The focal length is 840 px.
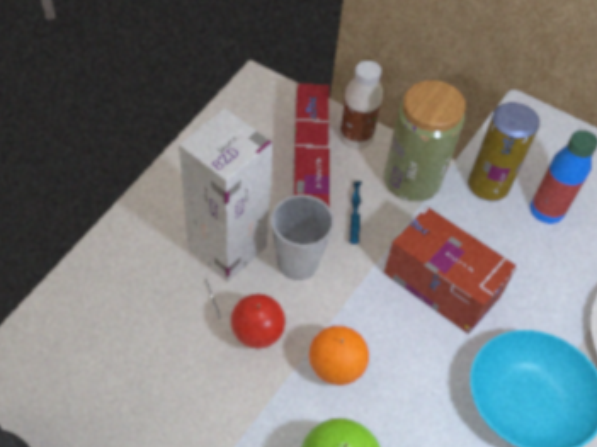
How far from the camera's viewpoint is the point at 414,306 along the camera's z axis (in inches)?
39.52

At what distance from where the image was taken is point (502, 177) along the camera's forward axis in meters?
1.050

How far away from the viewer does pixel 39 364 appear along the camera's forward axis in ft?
3.049

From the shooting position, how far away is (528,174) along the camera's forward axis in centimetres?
112.4

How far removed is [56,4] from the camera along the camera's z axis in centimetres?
255.2

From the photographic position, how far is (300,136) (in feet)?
3.562

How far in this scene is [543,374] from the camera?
962 millimetres

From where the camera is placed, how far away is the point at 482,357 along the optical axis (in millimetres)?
940

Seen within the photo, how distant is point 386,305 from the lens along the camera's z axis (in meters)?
1.003
